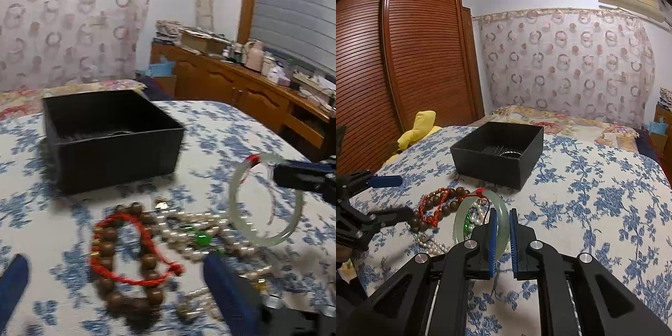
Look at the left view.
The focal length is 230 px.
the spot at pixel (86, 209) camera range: 0.20 m
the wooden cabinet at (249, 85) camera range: 1.43 m
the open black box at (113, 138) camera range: 0.19 m
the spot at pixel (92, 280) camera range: 0.14 m
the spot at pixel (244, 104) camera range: 1.49 m
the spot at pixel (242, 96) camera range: 1.49 m
